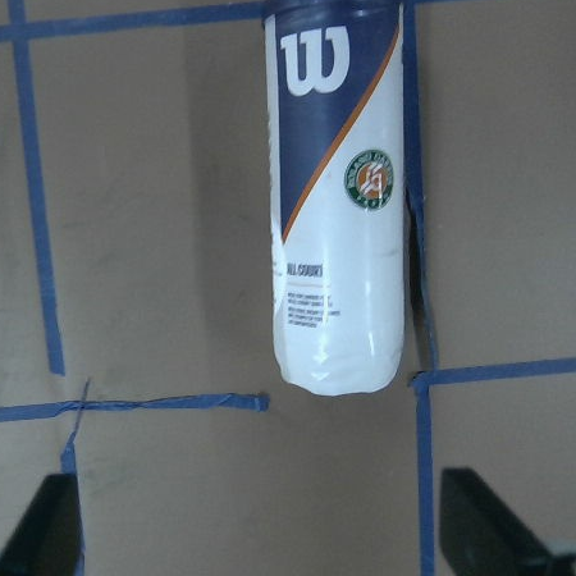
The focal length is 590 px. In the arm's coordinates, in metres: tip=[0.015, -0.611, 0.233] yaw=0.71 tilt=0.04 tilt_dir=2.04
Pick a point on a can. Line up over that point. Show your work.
Can: at (332, 28)
Going straight down, the gripper lands at: (229, 335)
Error right in the image ≈ 0.051 m
Error up in the image ≈ 0.167 m
Image right, in the arm's axes = (cos(yaw), sin(yaw)) = (cos(0.71), sin(0.71)) = (0.758, 0.652)
Image up, in the arm's axes = (-sin(yaw), cos(yaw)) = (-0.652, 0.758)
Move = error right × image right + error up × image up = 0.051 × (0.758, 0.652) + 0.167 × (-0.652, 0.758) = (-0.070, 0.160) m
Target = tip + move = (0.015, -0.611) + (-0.070, 0.160) = (-0.055, -0.451) m
Length of the move = √((-0.070)² + 0.160²) = 0.175 m
Lined up to begin with (within 0.02 m)? 0.175 ≥ 0.02, so no
